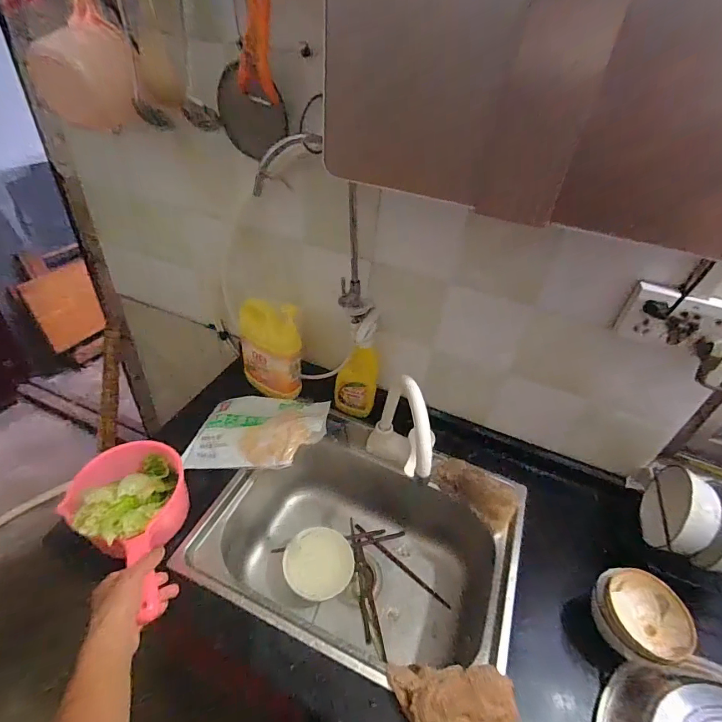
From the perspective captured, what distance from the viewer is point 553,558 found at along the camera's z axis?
721mm

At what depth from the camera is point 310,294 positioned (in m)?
0.844

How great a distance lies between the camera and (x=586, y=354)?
28.53 inches

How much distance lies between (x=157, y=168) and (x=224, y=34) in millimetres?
289

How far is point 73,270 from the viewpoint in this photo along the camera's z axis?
5.787 feet

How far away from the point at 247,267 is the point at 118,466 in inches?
17.83

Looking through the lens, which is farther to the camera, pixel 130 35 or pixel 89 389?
pixel 89 389

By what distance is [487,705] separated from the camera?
0.521 meters

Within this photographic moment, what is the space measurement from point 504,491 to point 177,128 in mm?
855

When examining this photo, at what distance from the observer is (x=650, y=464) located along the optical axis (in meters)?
0.757

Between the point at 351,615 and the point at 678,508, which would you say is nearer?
the point at 678,508

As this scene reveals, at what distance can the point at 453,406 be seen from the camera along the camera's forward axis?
86.7 centimetres

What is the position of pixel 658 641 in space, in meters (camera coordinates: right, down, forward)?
(0.433, 0.408, 0.588)

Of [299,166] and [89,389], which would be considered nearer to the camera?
[299,166]

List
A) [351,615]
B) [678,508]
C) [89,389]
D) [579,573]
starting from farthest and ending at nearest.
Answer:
[89,389], [351,615], [579,573], [678,508]

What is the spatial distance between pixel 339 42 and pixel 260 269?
0.457 metres

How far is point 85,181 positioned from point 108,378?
1.823 feet

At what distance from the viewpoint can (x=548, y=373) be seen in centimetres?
77.1

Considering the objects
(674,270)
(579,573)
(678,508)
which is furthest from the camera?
(579,573)

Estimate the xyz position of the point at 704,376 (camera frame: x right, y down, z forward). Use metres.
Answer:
(0.489, 0.022, 0.575)

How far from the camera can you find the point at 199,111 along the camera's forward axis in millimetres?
640

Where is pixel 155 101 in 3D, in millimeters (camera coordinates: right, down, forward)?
(-334, -422, 656)

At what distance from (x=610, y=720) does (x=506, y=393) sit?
1.651 ft
